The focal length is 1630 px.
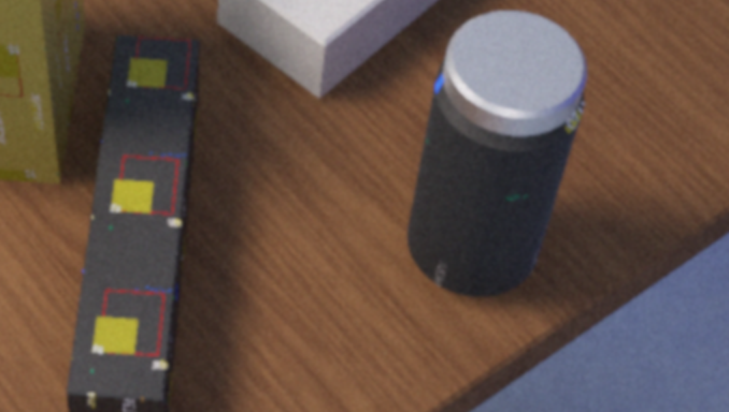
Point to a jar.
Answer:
(496, 152)

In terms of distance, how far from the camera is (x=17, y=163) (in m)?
0.748

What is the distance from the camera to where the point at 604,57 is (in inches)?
32.87

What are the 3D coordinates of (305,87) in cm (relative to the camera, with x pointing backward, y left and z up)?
(-80.4, 2.9, 5.9)

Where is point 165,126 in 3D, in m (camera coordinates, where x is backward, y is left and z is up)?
(-0.729, 0.089, 0.036)

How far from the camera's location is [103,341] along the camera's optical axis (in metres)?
0.663

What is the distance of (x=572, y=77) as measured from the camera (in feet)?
2.127

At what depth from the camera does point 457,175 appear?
0.675m

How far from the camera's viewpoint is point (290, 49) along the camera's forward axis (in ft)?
2.599

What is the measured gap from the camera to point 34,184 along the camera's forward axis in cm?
76.0

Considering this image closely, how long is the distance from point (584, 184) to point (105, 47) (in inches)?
9.63

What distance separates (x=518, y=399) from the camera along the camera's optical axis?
5.842ft
